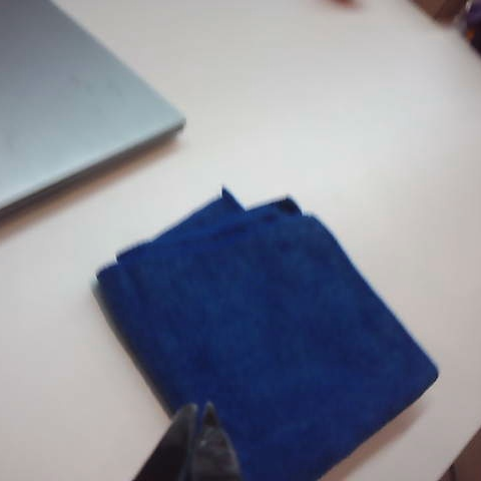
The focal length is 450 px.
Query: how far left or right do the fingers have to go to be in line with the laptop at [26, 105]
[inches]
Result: Roughly 5.4 inches left.
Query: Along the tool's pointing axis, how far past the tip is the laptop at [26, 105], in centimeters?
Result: 24.5 centimeters or so.
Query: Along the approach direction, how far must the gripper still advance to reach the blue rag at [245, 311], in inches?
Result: Close to 6.0 inches.
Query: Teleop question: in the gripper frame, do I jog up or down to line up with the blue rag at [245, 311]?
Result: You'd move down.
